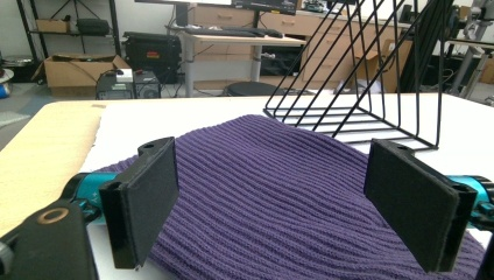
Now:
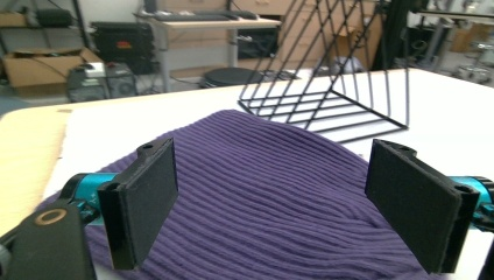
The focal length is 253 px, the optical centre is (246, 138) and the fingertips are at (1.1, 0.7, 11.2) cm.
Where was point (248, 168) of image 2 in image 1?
[275, 169]
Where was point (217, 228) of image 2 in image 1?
[243, 221]
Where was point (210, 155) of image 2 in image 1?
[237, 154]
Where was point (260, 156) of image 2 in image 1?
[286, 160]
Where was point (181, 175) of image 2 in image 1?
[208, 170]
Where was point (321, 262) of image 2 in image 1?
[350, 265]
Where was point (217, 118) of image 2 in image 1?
[244, 121]
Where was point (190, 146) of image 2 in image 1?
[218, 144]
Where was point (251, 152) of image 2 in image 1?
[277, 155]
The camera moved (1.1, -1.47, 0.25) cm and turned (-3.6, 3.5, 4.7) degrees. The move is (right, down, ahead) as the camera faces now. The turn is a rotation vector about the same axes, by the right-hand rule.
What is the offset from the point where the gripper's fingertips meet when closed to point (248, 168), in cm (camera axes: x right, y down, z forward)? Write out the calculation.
Match in image 1: (275, 169)
Lens distortion: small
With the camera's turn undone = (275, 169) rotated by (3.6, -3.5, -4.7) degrees = (261, 151)
Parallax in y = 151 - 168 = -17 px
Pixels from centre = 151 - 138 = 13 px
Depth = (focal length * move down - pixels from centre * move ahead) / parallax = (253 * (-1.47) - 13 * 0.25) / (-17) = (-371.91 - 3.25) / (-17) = -375.16 / (-17) = 22.1 cm
Right of the camera = (x - centre x) * depth / focal length = (248 - 246) * 22.1 / 253 = 0.2 cm
Down from the camera = (y - centre y) * depth / focal length = (168 - 138) * 22.1 / 253 = 2.6 cm
Offset = (right, down, depth) - fingertips = (0.2, 2.6, 22.1) - (1.1, 0.7, 11.2) = (-0.9, 1.9, 10.9) cm
Between the fingers? no
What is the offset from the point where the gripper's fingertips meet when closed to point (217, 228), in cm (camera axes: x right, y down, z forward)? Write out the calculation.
Match in image 1: (243, 221)
Lens distortion: small
With the camera's turn undone = (243, 221) rotated by (3.6, -3.5, -4.7) degrees = (234, 204)
Parallax in y = 204 - 228 = -24 px
Pixels from centre = 204 - 138 = 66 px
Depth = (focal length * move down - pixels from centre * move ahead) / parallax = (253 * (-1.47) - 66 * 0.25) / (-24) = (-371.91 - 16.5) / (-24) = -388.41 / (-24) = 16.2 cm
Right of the camera = (x - centre x) * depth / focal length = (217 - 246) * 16.2 / 253 = -1.9 cm
Down from the camera = (y - centre y) * depth / focal length = (228 - 138) * 16.2 / 253 = 5.8 cm
Offset = (right, down, depth) - fingertips = (-1.9, 5.8, 16.2) - (1.1, 0.7, 11.2) = (-3.0, 5.1, 5.0) cm
Between the fingers? no
